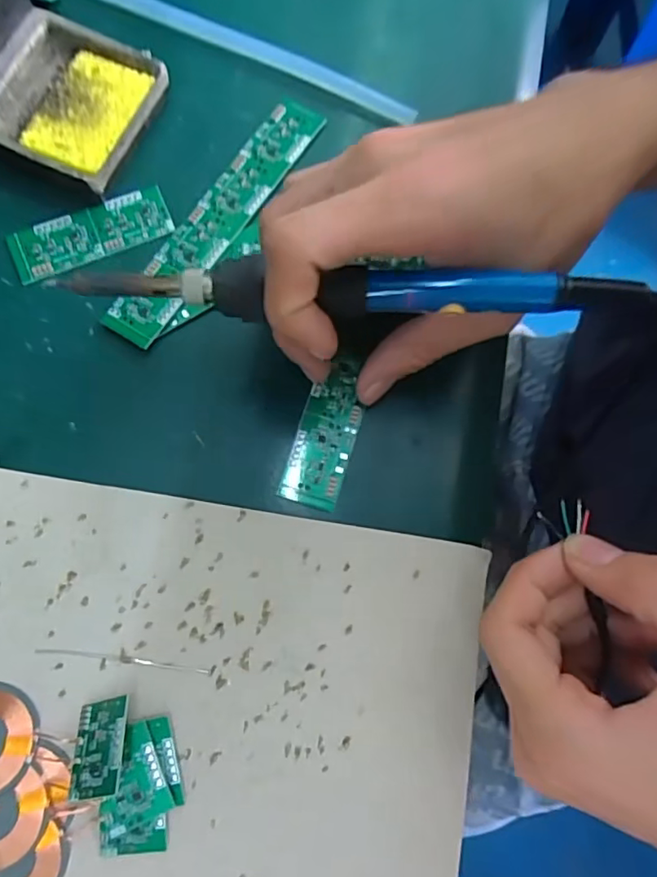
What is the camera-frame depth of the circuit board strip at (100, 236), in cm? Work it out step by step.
Opposite edges: (12, 263), (167, 206)
Real span across the view ≈ 7.5 cm
Span in the image = √((167 − 12)² + (263 − 206)²) = 165 px
Focal length ≈ 560 px
Depth = focal length × real span / span in the image = 560 × 7.5 / 165 = 25.5 cm
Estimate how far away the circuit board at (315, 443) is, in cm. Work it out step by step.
Opposite edges: (351, 356), (304, 506)
Real span across the view ≈ 6.8 cm
Span in the image = √((351 − 304)² + (506 − 356)²) = 157 px
Depth = focal length × real span / span in the image = 560 × 6.8 / 157 = 24.3 cm
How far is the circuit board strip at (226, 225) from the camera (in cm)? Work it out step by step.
Opposite edges: (317, 112), (125, 340)
Real span across the view ≈ 13.7 cm
Span in the image = √((317 − 125)² + (340 − 112)²) = 298 px
Depth = focal length × real span / span in the image = 560 × 13.7 / 298 = 25.7 cm
